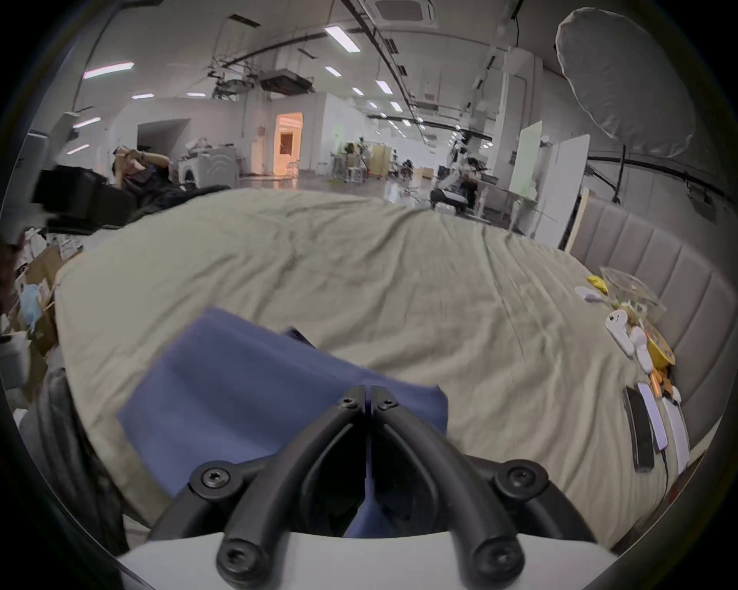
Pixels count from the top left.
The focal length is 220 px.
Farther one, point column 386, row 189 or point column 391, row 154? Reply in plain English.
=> It's point column 391, row 154.
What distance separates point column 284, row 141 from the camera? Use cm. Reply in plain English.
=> Roughly 560.4 cm.
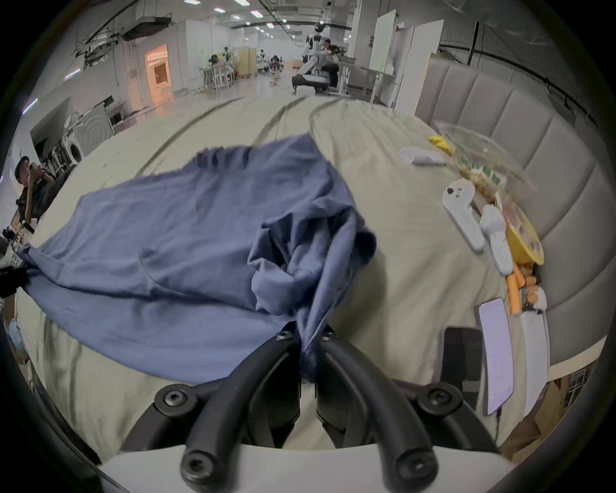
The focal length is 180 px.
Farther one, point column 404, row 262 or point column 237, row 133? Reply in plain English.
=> It's point column 237, row 133.
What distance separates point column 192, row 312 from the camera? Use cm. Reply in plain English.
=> Roughly 14.6 cm.
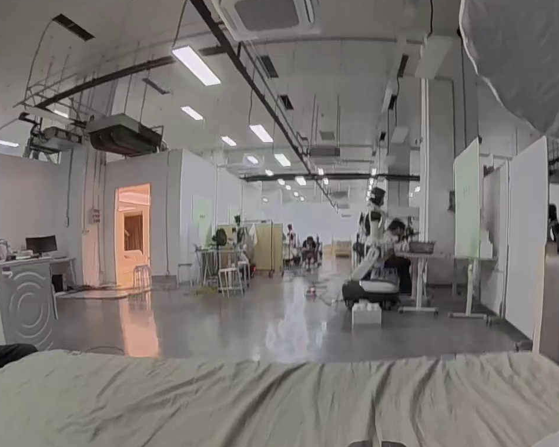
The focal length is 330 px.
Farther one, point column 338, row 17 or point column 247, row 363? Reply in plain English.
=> It's point column 338, row 17.
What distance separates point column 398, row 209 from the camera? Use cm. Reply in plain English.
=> Roughly 666.7 cm.
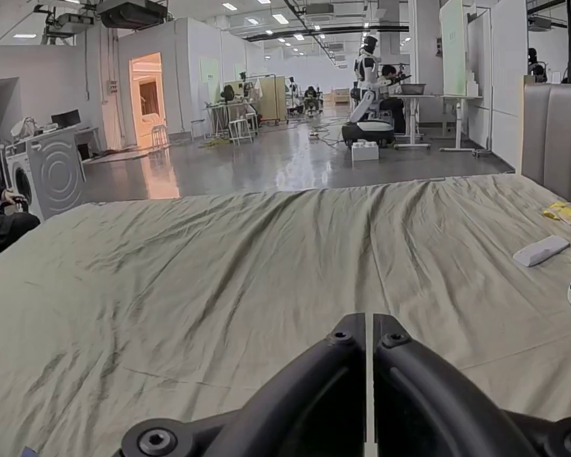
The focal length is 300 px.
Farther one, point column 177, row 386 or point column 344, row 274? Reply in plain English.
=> It's point column 344, row 274.
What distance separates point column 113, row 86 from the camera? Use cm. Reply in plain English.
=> Roughly 623.6 cm.
